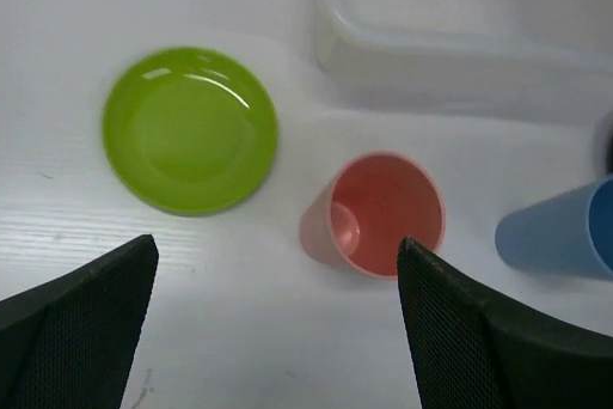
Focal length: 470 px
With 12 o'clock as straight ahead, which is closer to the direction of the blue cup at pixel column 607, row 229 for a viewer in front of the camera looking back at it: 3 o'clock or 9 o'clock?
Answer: 9 o'clock
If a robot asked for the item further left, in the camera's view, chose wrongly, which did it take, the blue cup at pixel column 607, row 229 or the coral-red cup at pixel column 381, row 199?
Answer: the blue cup
